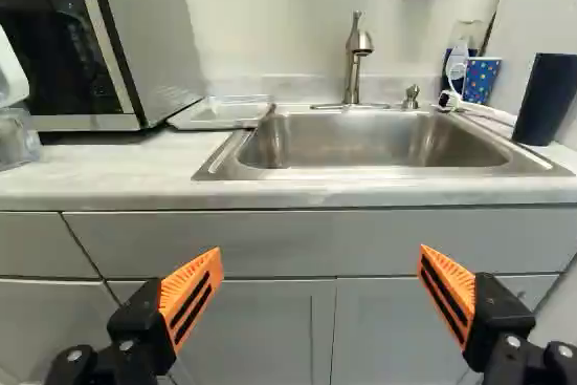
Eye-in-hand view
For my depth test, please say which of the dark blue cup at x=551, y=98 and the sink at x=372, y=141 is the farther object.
The sink
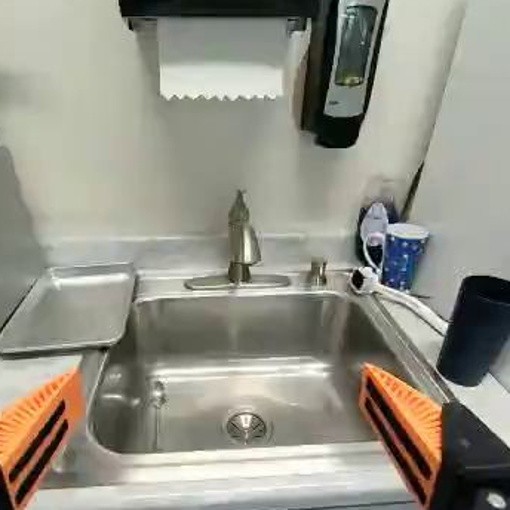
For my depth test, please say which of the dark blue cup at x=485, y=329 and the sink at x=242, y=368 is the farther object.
The sink
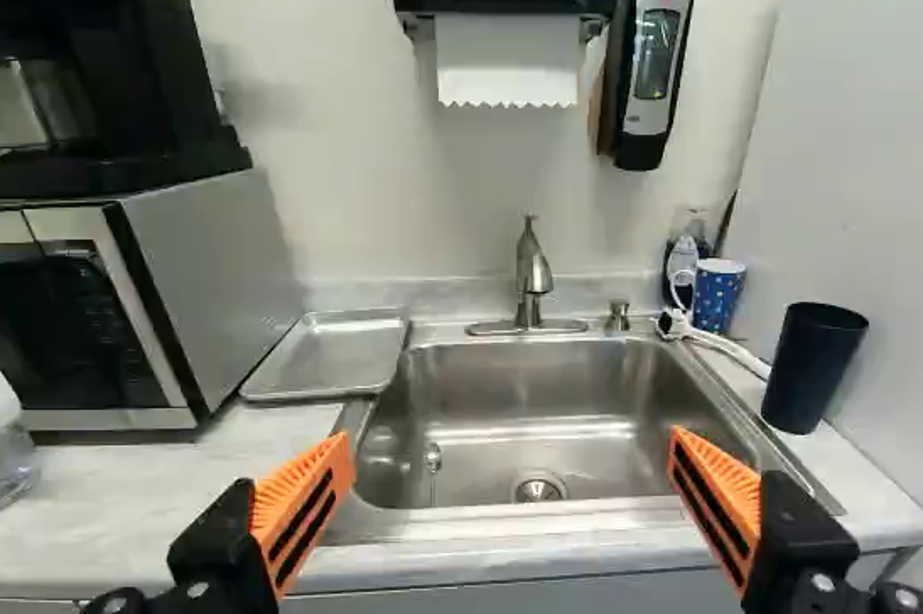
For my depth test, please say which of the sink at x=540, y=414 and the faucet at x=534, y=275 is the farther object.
The sink
